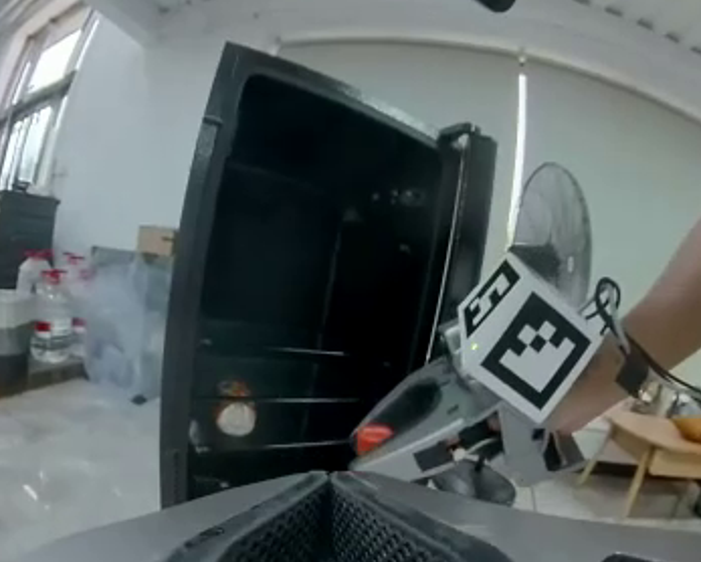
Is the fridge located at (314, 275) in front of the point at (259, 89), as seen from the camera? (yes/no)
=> No
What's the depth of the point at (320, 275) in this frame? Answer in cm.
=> About 71.4 centimetres
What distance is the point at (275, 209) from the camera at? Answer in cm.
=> About 65.5 centimetres
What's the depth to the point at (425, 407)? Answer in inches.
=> About 9.7 inches
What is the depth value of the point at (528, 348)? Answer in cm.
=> About 15.6 centimetres
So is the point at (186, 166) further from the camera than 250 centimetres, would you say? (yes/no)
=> No
